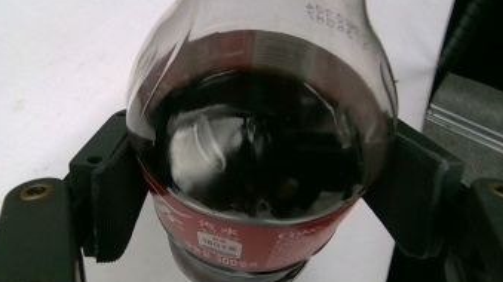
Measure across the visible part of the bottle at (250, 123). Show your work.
Actual span ≈ 6.7 cm
Endpoints: (128, 123), (393, 123)
Span in pixels = 393 - 128 = 265 px
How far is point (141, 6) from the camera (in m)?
0.332
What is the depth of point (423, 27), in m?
0.340
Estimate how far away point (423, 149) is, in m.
0.080
